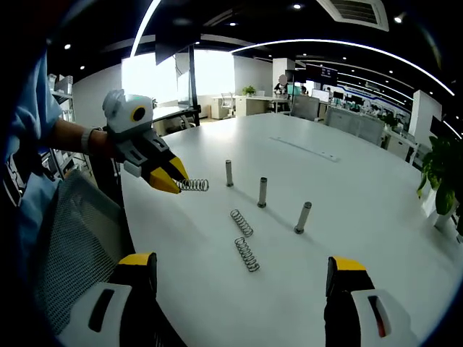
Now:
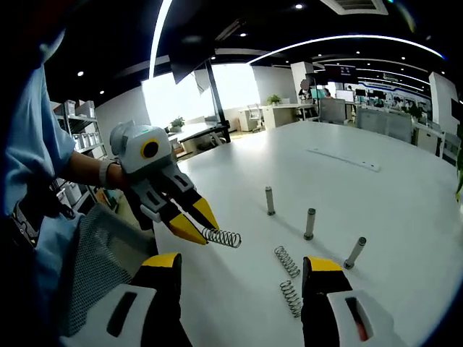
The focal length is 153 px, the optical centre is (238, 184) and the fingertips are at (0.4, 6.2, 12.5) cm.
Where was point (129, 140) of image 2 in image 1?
[122, 104]
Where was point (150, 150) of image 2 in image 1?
[138, 115]
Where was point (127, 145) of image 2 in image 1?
[119, 109]
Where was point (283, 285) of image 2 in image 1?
[238, 241]
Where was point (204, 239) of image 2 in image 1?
[177, 188]
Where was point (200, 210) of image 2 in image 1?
[175, 165]
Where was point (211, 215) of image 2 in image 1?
[184, 170]
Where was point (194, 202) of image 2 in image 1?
[170, 159]
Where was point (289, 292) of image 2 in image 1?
[243, 247]
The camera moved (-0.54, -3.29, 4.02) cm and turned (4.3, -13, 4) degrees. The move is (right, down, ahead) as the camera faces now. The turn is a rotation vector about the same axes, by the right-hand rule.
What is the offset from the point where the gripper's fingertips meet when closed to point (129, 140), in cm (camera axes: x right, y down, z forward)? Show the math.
Same point in image 1: (122, 104)
Lens distortion: too large to triangulate
Depth ≈ 14.5 cm
Right of the camera ≈ -13.0 cm
Down from the camera ≈ -5.2 cm
Offset = (right, down, depth) - fingertips = (-13.0, -5.2, 14.5) - (0.4, 6.2, 12.5) = (-13.4, -11.4, 2.0) cm
Is that point where the fingertips would close? no
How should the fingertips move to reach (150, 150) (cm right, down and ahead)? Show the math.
Same point in image 1: (138, 115)
Lens distortion: too large to triangulate
Depth ≈ 16.7 cm
Right of the camera ≈ -11.1 cm
Down from the camera ≈ -4.2 cm
Offset = (right, down, depth) - fingertips = (-11.1, -4.2, 16.7) - (0.4, 6.2, 12.5) = (-11.5, -10.4, 4.2) cm
Is that point where the fingertips would close? no
